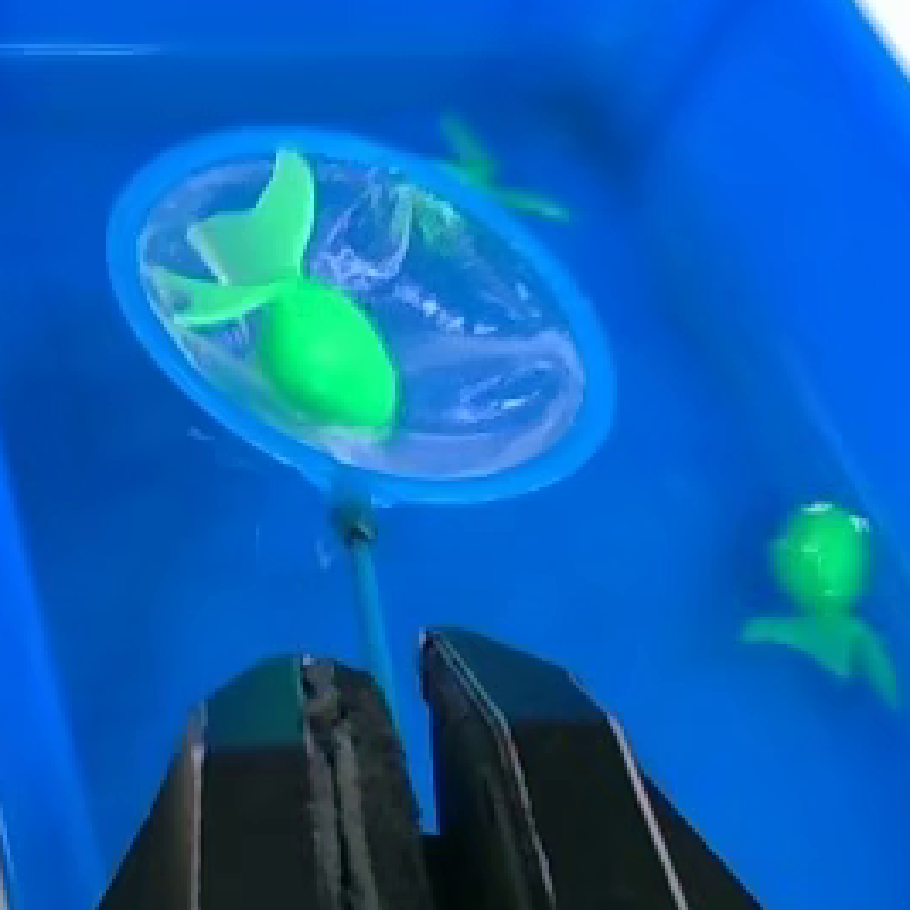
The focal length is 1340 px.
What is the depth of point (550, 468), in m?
0.183
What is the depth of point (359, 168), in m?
0.198
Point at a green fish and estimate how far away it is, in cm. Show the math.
Pixel: (823, 553)
Endpoints: (818, 662), (871, 547)
Span in pixels = √((871 - 818)² + (662 - 547)²) = 127 px
Physical span ≈ 2.3 cm
Depth = focal length × physical span / span in pixels = 1340 × 2.3 / 127 = 24.3 cm
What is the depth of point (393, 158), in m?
0.201
